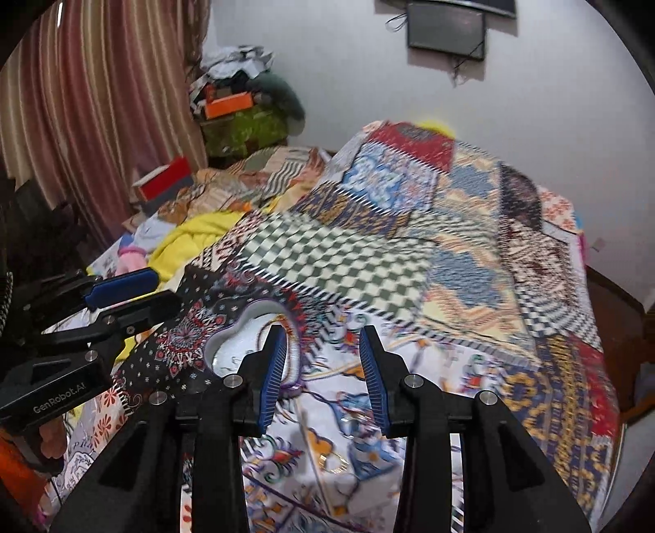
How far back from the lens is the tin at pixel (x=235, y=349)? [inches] I'd estimate 9.3 inches.
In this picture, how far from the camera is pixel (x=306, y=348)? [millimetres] The camera is 258 millimetres from pixel (x=306, y=348).
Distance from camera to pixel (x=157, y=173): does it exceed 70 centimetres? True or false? True.
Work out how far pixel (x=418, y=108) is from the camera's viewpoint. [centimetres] It's 110.8 centimetres away.
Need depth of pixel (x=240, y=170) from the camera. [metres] Around 1.048 metres.
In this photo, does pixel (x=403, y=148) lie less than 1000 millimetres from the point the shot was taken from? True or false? True.
